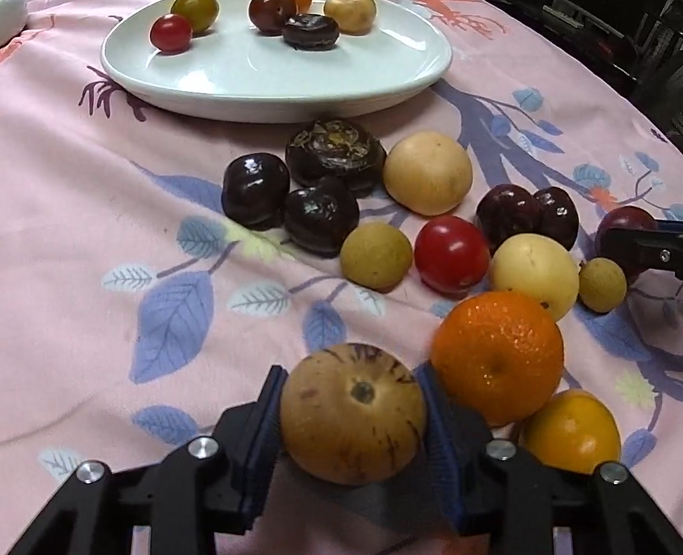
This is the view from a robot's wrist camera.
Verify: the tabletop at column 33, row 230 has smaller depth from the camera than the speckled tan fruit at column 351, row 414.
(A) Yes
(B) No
B
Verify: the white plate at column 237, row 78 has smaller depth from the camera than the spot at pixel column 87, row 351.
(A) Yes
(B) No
B
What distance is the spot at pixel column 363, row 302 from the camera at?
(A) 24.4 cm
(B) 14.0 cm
B
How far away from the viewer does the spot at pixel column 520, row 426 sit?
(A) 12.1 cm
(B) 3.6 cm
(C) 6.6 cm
A
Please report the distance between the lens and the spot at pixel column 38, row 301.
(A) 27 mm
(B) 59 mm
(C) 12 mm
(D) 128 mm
D
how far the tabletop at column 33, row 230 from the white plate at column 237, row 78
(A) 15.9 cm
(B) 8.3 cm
A
